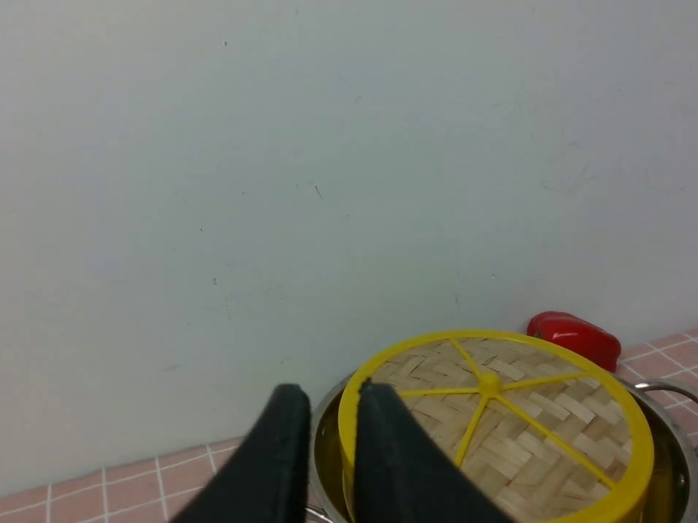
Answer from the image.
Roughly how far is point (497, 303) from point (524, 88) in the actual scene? 0.209 m.
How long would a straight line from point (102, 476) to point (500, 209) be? 0.433 m.
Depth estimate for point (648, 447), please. 0.447 m.
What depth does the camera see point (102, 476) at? 0.574 m.
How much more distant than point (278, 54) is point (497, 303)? 0.163 m.
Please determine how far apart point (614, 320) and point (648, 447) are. 0.294 m.
